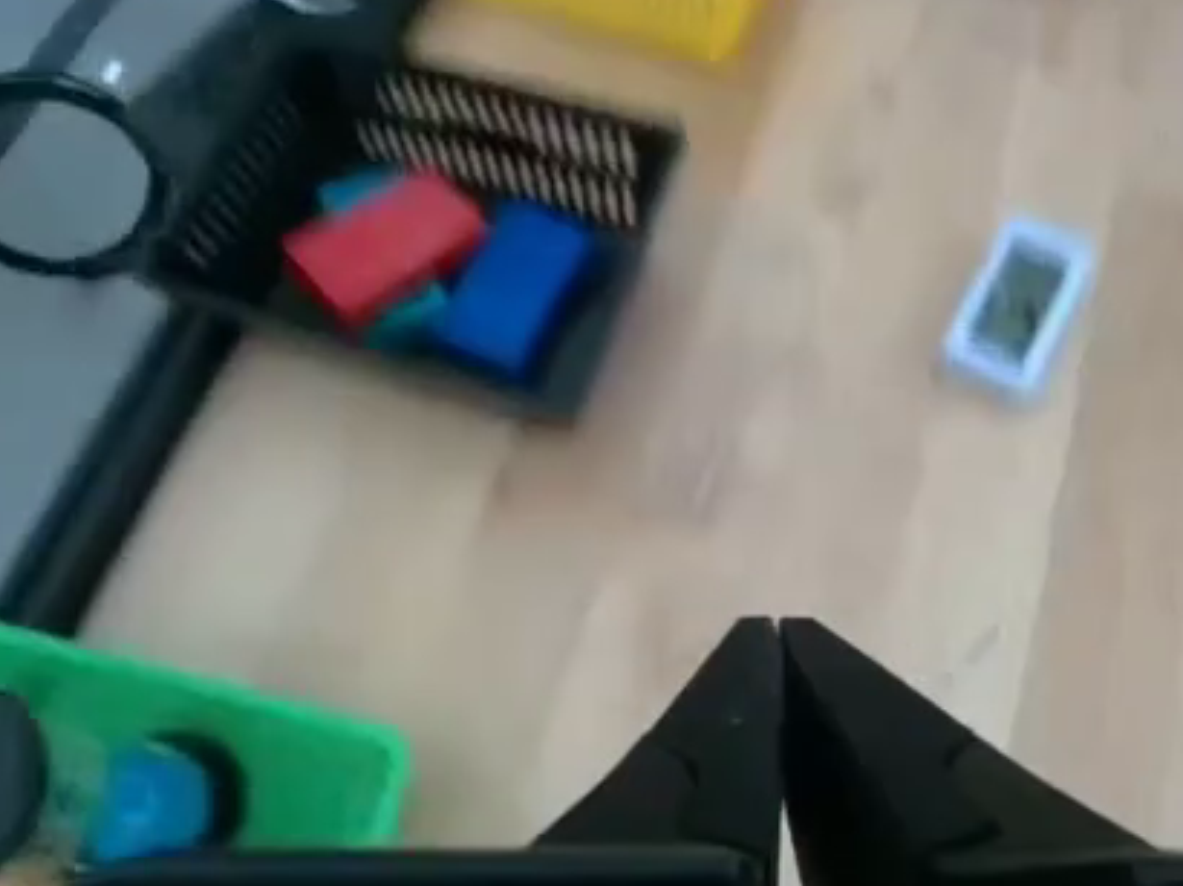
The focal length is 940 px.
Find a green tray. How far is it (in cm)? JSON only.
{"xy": [41, 795], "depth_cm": 19.8}
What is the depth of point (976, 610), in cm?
30.0
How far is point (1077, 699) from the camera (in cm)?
28.9
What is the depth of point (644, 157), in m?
0.318
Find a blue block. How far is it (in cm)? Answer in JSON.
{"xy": [509, 284], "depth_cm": 32.7}
